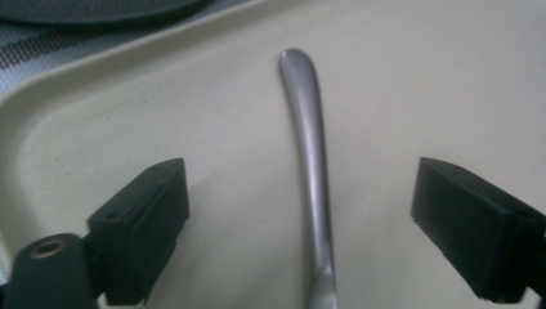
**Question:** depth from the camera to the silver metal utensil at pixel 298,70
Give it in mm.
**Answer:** 145 millimeters.

